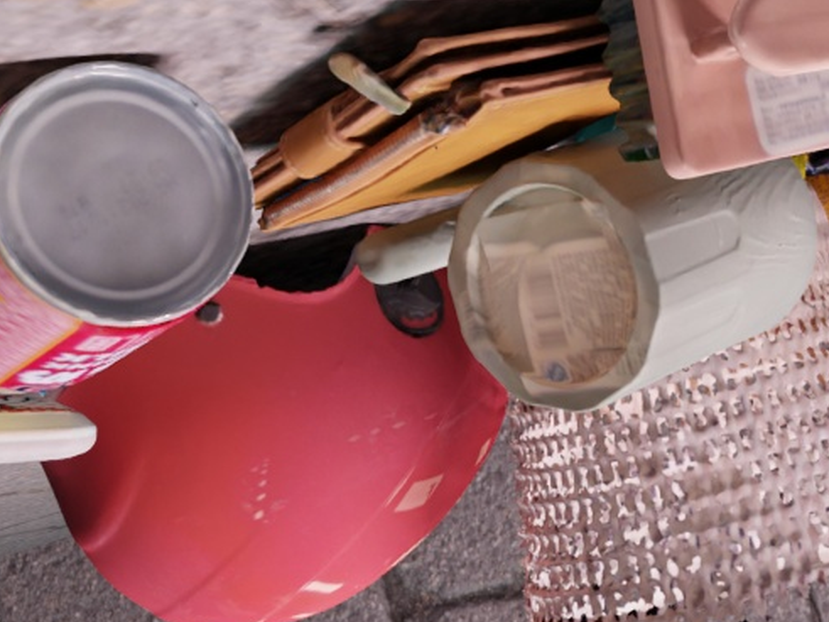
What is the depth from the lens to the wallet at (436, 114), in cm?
46.3
